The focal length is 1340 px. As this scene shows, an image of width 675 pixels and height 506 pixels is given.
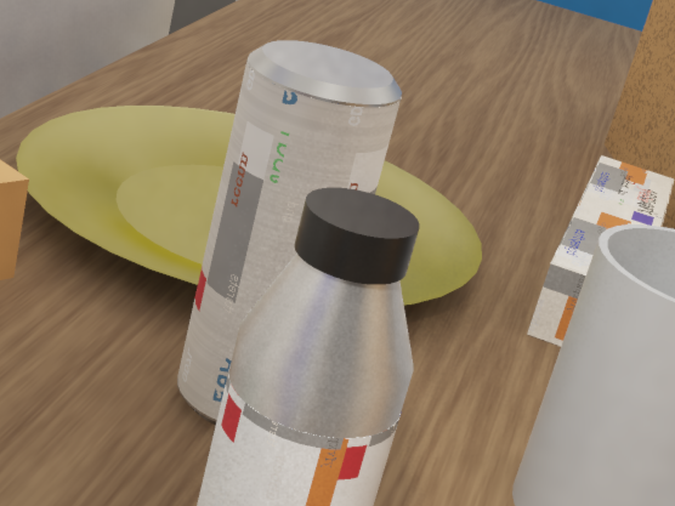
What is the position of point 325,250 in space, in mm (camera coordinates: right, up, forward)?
(-3, 1, 331)

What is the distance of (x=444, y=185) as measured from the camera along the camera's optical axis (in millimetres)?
772

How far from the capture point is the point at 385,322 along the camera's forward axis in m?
0.34

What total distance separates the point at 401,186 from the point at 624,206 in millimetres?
117

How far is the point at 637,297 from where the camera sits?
423mm

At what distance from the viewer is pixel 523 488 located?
0.47 meters

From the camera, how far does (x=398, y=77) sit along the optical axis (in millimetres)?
959

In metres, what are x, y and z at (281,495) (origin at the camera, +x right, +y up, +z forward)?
(-0.015, -0.063, 0.348)

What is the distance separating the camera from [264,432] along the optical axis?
34.4 centimetres

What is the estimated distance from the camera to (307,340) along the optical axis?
33.5cm

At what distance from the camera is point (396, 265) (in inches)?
13.20

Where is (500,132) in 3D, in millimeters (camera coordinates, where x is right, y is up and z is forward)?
(109, 80, 894)

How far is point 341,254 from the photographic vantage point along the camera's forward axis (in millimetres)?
330
